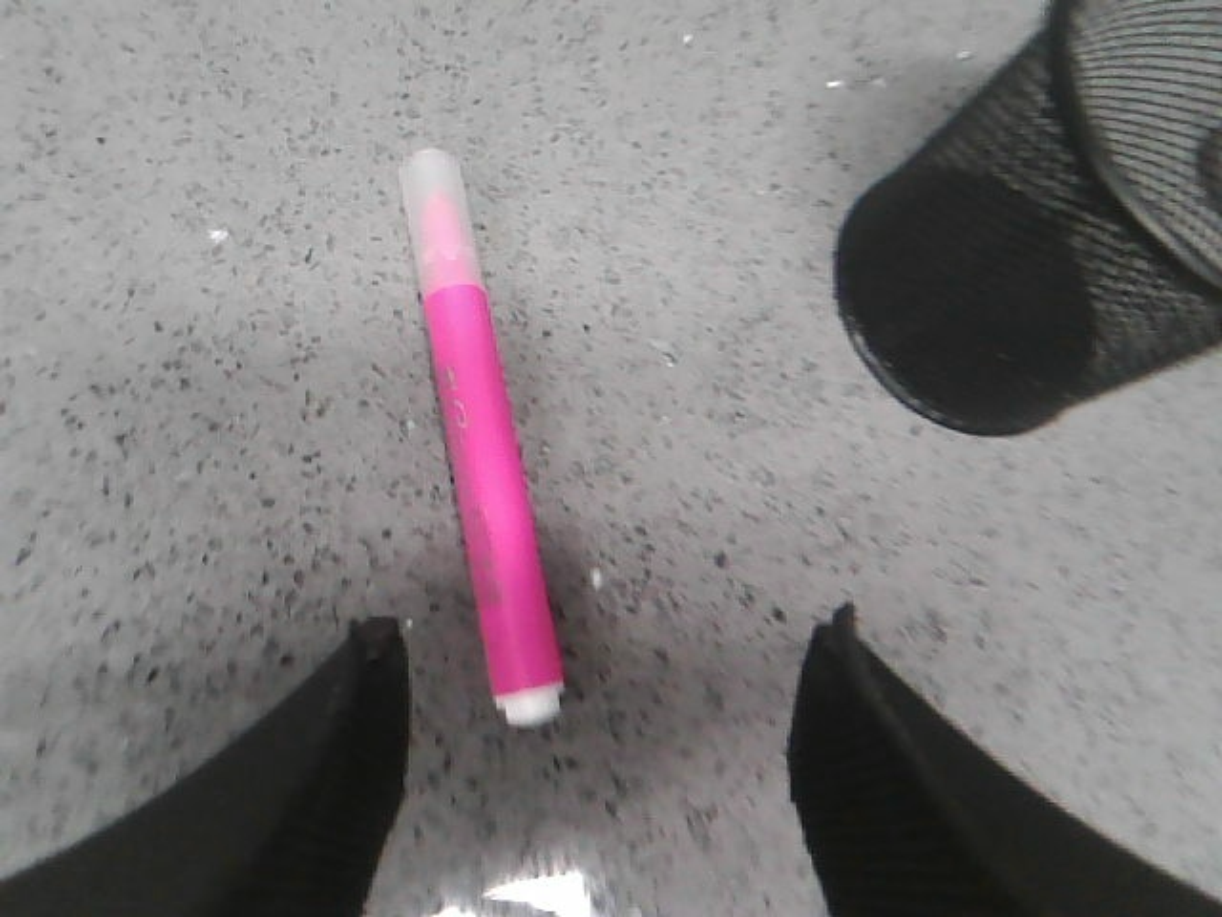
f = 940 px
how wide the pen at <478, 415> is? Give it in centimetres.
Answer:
Best guess: 1.5 centimetres.
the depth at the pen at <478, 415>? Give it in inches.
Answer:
The depth is 8.3 inches.
